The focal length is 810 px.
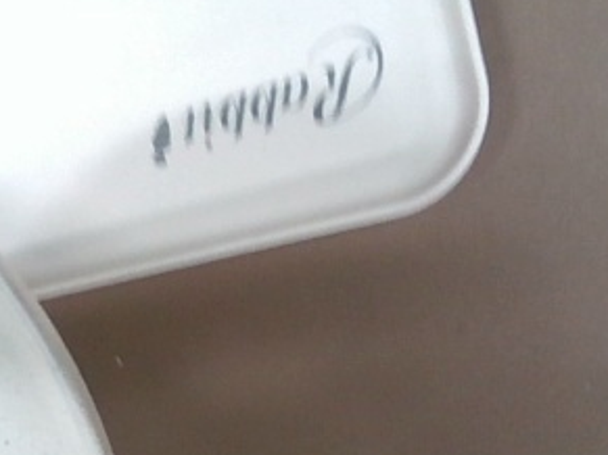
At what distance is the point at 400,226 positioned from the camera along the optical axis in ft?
0.909

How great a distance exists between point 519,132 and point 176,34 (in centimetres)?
12.0

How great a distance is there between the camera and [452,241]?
27.4 cm

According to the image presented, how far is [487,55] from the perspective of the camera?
0.878ft

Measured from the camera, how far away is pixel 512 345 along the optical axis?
0.894 ft

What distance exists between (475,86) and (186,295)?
122 millimetres

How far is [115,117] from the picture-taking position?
29.6cm

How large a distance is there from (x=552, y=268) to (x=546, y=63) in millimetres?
63

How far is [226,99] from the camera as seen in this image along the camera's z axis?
0.286 m

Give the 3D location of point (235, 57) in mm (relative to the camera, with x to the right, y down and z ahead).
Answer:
(-25, -59, 284)

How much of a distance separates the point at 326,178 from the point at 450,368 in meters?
0.076

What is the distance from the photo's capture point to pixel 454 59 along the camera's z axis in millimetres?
269

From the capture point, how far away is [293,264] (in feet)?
0.939

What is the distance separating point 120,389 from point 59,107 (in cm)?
11.1

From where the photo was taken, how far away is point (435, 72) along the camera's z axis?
0.271m

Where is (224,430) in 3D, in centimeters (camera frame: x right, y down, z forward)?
(-3.0, 7.6, 29.7)

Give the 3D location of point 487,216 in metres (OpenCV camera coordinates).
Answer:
(0.058, -0.003, 0.270)

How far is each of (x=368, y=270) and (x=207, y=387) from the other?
75 millimetres
